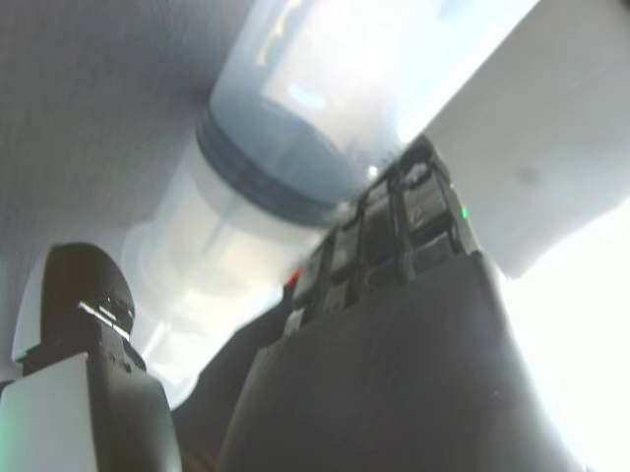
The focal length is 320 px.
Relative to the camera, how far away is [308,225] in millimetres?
113

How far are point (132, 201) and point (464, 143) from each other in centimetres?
47.8

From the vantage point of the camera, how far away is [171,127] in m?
0.12

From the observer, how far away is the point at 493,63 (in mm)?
444

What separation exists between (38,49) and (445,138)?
50.5 centimetres

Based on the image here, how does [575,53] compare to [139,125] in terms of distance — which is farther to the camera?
[575,53]

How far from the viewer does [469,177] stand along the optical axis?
20.03 inches

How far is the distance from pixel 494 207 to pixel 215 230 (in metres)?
0.50

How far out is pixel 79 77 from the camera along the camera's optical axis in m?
0.09

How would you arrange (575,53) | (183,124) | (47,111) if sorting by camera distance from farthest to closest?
1. (575,53)
2. (183,124)
3. (47,111)

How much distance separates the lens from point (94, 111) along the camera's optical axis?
0.10 metres

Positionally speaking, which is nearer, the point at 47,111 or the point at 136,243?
the point at 47,111

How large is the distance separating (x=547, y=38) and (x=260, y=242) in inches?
19.94

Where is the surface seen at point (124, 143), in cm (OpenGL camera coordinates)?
(-7.5, 3.7, -11.5)

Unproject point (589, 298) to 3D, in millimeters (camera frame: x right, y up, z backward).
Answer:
(418, -88, -517)

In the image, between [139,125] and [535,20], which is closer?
[139,125]

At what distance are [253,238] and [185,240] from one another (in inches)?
1.19

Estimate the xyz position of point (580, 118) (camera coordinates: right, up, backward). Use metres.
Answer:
(0.340, 0.174, -0.434)

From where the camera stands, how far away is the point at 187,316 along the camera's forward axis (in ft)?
0.45

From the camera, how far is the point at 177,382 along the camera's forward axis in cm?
21.2

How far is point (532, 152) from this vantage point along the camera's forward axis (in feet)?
1.54

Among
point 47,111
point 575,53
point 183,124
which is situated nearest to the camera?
point 47,111
